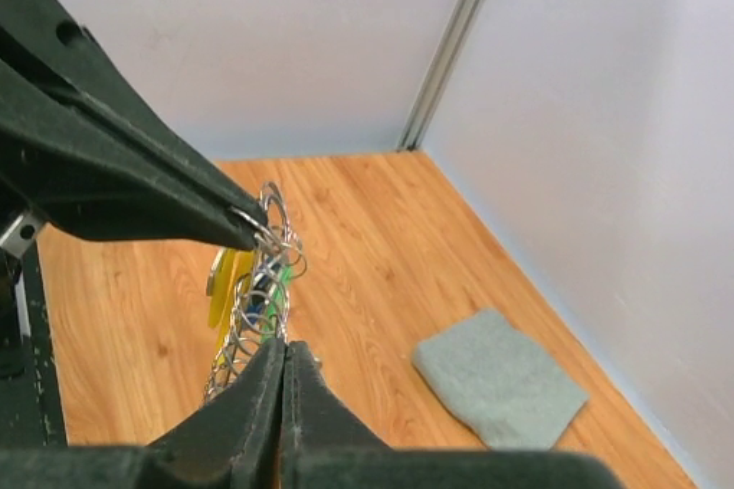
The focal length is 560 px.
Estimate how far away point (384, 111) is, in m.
1.056
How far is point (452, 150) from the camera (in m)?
1.039
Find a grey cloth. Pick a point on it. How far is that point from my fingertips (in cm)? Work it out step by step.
Where the fingertips would meet: at (285, 355), depth ≈ 14.9 cm
Grey cloth: at (488, 371), depth ≈ 71.6 cm
Ahead = object depth - fingertip depth = 71.6 - 14.9 = 56.7 cm
Right of the fingertips ≈ 23.6 cm
Down from the fingertips ≈ 9.6 cm
Total distance = √(ahead² + right² + down²) = √(56.7² + 23.6² + 9.6²) = 62.2 cm
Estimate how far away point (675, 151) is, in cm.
68.5
